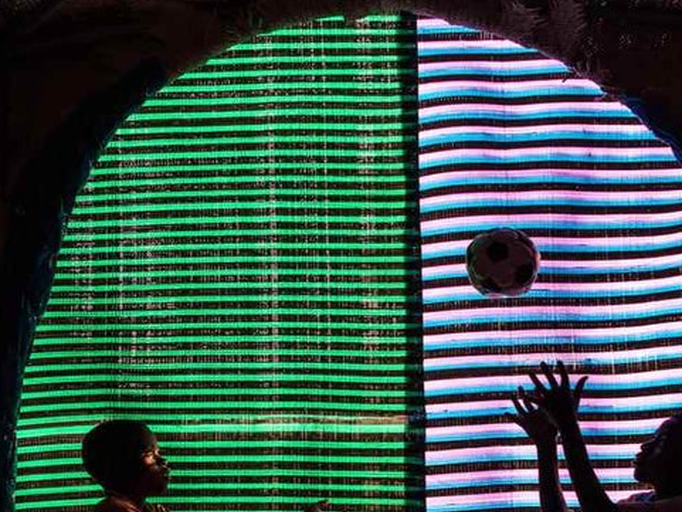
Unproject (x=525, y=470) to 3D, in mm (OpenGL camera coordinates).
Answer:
(619, -719, -4178)

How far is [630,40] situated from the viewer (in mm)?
4499

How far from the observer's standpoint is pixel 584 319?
426cm

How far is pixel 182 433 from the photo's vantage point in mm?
4350

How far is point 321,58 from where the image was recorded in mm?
4648

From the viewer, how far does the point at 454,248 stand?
4.35 metres

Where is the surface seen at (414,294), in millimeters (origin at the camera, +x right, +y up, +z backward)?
(257, -135, -4385)

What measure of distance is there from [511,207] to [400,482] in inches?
40.0

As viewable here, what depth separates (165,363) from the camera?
14.5 feet

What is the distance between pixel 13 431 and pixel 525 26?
7.35ft

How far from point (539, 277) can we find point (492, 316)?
0.69 ft

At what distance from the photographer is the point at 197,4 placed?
15.1ft

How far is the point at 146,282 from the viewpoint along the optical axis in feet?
14.7

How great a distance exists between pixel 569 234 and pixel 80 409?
182 cm

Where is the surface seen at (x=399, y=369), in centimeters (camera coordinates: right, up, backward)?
(20, -39, -433)

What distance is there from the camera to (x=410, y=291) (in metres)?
4.39

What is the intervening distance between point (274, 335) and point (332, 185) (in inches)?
22.7

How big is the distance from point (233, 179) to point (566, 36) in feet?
4.17
